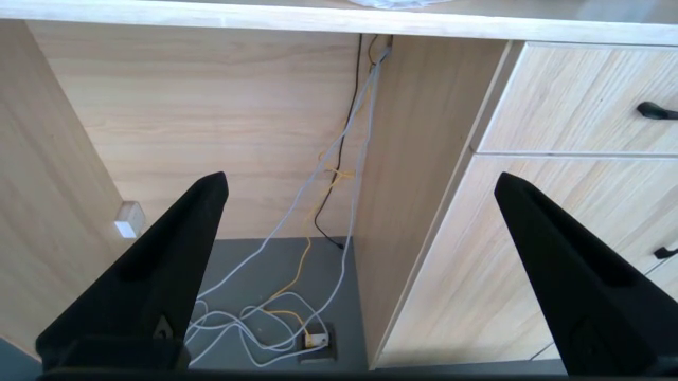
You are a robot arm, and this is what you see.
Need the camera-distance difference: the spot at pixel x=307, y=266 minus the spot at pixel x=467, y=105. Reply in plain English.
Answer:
Depth-wise, the spot at pixel x=307, y=266 exceeds the spot at pixel x=467, y=105 by 30.5 inches.
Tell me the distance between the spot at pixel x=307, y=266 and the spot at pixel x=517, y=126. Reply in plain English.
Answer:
The estimated distance from the spot at pixel x=517, y=126 to the spot at pixel x=307, y=266 is 35.5 inches.
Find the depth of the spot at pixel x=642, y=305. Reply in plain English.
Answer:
Along the camera's viewing axis, the spot at pixel x=642, y=305 is 2.9 inches out.
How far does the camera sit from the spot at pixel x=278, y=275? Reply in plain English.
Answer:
The spot at pixel x=278, y=275 has a depth from the camera of 45.3 inches.
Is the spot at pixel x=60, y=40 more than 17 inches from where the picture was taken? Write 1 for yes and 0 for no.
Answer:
1
